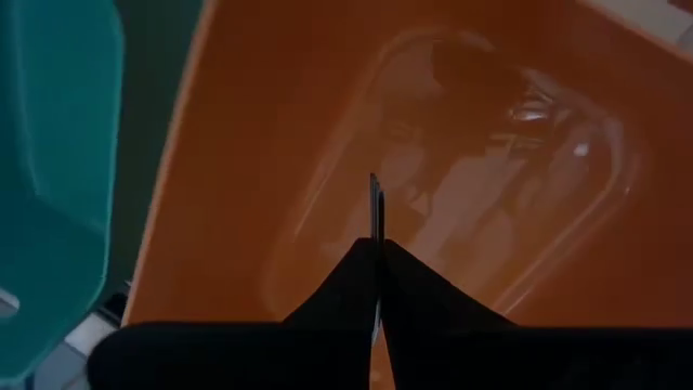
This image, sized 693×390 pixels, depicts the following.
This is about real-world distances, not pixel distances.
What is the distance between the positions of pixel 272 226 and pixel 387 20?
0.442ft

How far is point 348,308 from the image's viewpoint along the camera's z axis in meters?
0.064

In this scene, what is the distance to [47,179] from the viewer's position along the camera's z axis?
0.290 m

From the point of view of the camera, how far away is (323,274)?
237 mm

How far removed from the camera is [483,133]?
18.5cm

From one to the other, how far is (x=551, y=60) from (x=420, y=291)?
0.128 metres

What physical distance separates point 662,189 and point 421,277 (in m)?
0.135

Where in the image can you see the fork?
(376, 206)

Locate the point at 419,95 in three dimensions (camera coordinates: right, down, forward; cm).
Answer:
(3.8, -5.5, 18.7)

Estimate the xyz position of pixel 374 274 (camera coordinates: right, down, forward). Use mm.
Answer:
(6, 17, 80)

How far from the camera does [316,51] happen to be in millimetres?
152

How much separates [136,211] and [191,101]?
0.138m

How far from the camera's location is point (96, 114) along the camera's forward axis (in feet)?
0.838

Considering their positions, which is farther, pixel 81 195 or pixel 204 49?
pixel 81 195

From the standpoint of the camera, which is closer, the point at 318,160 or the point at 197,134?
the point at 197,134

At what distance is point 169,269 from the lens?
143mm

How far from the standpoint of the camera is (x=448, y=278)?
0.705ft

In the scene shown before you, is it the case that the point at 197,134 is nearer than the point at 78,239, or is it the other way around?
the point at 197,134
